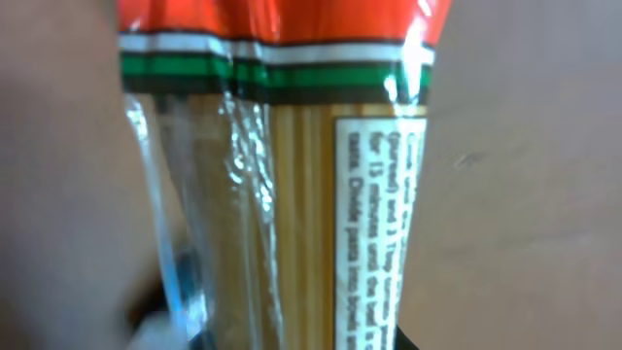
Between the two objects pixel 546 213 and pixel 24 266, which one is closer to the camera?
pixel 24 266

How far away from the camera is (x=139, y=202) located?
0.23 m

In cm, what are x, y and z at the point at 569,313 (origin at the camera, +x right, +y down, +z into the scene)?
(26.2, 14.0, 31.3)

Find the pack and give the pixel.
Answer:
[283,175]

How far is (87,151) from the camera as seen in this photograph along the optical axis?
8.39 inches

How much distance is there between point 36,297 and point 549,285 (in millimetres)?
407

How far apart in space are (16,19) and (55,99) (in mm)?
53

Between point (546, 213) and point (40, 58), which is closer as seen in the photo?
point (40, 58)

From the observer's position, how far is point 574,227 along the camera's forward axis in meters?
0.26

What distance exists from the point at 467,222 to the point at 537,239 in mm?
60

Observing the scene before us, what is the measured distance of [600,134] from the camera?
220 millimetres

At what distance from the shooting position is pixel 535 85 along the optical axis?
0.709ft

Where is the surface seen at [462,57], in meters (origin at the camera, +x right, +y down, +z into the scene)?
(0.109, -0.082, 0.221)

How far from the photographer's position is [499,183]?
263 mm

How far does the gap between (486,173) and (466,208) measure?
40 mm

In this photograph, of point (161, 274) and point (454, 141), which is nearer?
point (161, 274)

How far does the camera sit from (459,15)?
20.8cm

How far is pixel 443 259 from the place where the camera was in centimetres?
32.7
